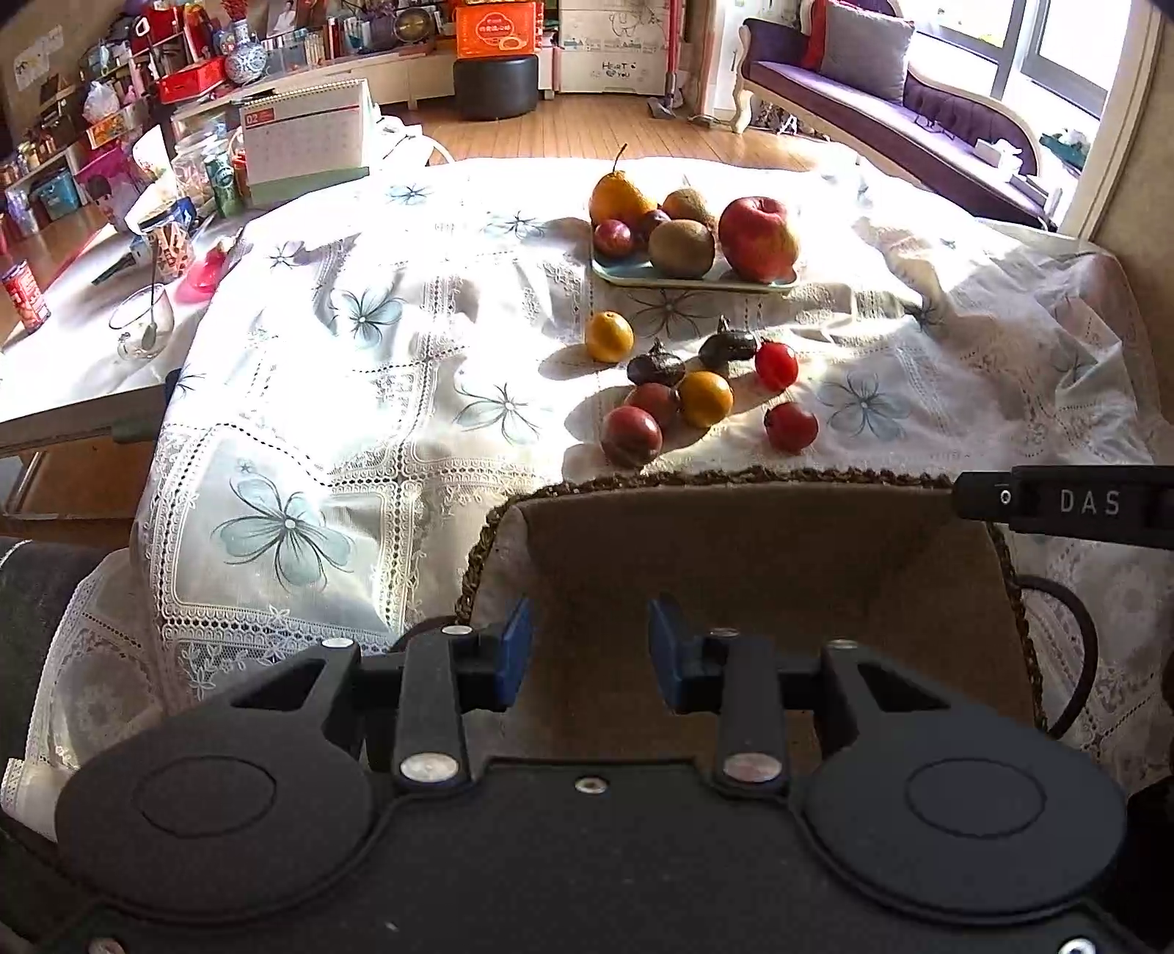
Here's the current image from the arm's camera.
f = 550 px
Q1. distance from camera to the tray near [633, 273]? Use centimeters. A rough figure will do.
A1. 47 cm

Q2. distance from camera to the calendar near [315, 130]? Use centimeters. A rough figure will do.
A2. 73 cm

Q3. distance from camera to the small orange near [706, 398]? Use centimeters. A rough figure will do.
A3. 36 cm

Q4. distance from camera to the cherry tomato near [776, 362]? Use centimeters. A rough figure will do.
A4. 39 cm

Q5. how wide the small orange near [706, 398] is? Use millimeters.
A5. 37 mm

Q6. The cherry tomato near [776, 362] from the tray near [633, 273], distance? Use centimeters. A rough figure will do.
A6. 16 cm

